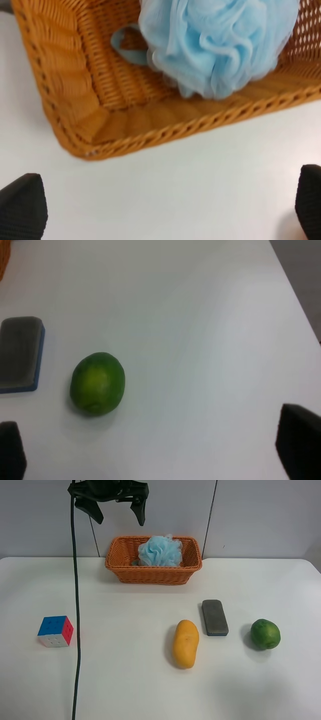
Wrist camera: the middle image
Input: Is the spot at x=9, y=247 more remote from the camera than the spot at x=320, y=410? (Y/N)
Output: Y
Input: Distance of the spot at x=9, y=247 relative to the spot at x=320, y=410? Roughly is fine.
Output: 18 inches
